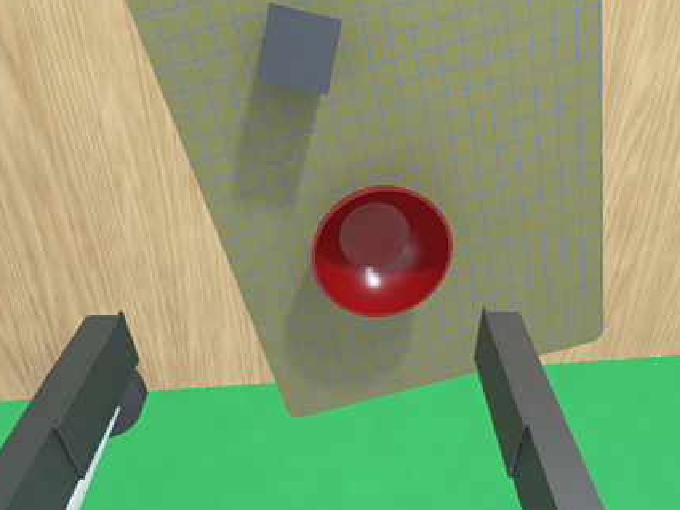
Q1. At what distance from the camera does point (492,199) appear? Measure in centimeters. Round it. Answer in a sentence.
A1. Point (492,199) is at a depth of 44 cm.

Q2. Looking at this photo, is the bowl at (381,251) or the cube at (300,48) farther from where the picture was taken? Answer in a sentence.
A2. As for the bowl at (381,251) and the cube at (300,48), the farther away is the bowl.

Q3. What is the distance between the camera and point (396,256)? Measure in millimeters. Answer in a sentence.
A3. The range from the camera to point (396,256) is 445 mm.

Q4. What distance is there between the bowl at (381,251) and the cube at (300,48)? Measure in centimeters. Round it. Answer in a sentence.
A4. The actual distance between the bowl at (381,251) and the cube at (300,48) is close to 18 cm.

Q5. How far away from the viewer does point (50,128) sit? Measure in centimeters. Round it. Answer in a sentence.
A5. The distance from the camera to point (50,128) is 38 cm.

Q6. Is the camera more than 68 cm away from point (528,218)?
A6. No.

